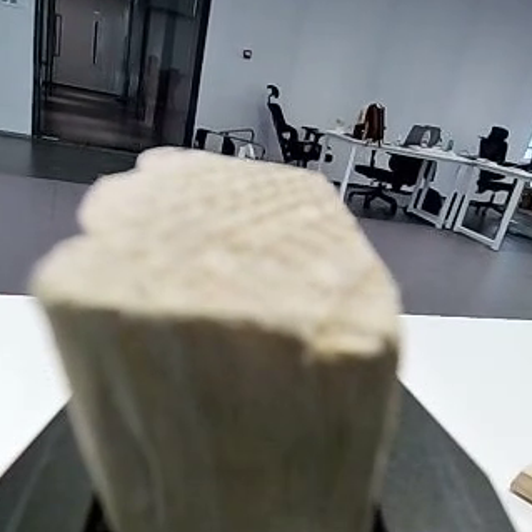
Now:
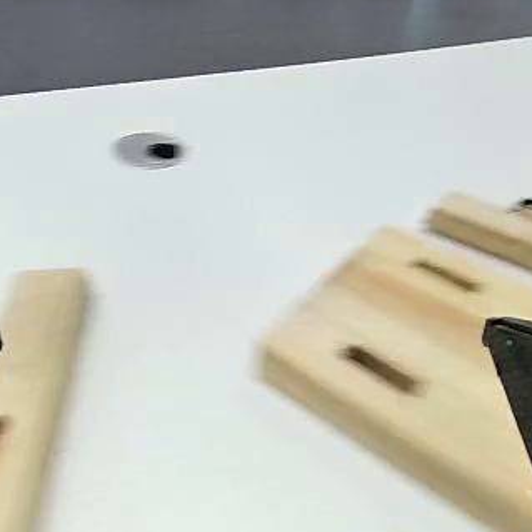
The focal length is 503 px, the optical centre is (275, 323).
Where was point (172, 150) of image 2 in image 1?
hidden
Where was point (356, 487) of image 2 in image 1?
out of view
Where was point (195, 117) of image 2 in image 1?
hidden
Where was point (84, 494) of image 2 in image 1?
out of view
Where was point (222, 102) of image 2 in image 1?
hidden
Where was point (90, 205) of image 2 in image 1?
hidden
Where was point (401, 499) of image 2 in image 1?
out of view
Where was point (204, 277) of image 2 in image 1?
hidden
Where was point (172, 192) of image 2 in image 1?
hidden
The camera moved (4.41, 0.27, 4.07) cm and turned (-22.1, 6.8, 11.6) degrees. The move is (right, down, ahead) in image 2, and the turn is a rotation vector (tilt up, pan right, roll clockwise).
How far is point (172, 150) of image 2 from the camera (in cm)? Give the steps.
Same point in image 1: hidden, so can't triangulate
Depth ≈ 44.0 cm
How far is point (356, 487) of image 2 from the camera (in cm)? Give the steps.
Same point in image 1: out of view, so can't triangulate
Depth ≈ 21.9 cm
